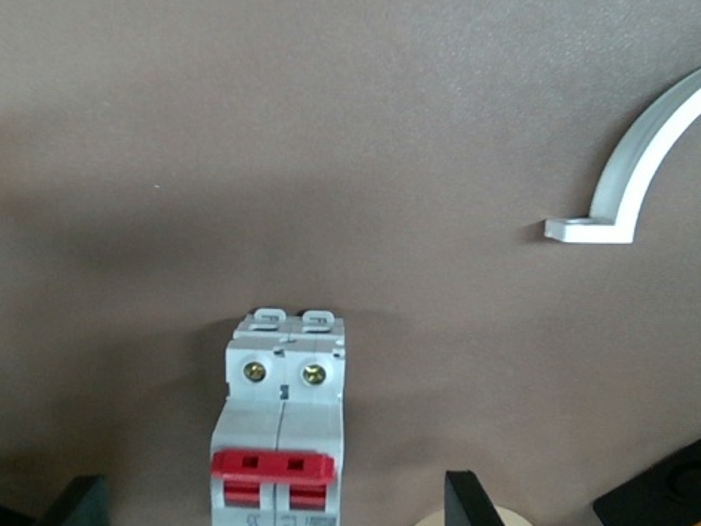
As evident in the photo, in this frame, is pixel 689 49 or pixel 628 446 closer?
pixel 689 49

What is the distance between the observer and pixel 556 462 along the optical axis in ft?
0.734

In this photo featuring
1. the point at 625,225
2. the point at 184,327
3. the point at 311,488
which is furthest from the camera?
the point at 184,327

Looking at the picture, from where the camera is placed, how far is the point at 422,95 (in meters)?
0.193

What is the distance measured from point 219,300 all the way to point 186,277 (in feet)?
0.048

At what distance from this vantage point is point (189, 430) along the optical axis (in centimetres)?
21.8

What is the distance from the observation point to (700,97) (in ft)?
0.585

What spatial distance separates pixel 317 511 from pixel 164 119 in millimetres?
134

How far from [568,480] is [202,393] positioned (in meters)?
0.145

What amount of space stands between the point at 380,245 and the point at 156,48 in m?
0.101

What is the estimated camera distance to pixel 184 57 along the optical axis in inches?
7.41

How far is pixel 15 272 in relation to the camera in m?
0.203

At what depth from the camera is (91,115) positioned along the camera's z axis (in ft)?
0.628

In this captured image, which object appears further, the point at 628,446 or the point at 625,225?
the point at 628,446

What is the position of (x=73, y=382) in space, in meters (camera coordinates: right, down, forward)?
(-0.107, 0.046, 0.213)

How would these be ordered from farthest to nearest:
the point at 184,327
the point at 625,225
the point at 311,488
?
the point at 184,327
the point at 625,225
the point at 311,488

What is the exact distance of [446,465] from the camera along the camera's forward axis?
0.224 metres

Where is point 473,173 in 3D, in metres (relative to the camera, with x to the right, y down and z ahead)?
(0.041, -0.030, 0.199)

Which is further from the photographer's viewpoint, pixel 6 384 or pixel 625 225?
pixel 6 384

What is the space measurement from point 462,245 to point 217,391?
0.105m

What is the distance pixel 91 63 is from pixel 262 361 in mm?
115

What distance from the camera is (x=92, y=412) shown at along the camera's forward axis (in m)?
0.216

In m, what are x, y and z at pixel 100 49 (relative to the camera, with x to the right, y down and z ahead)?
(-0.083, -0.071, 0.187)
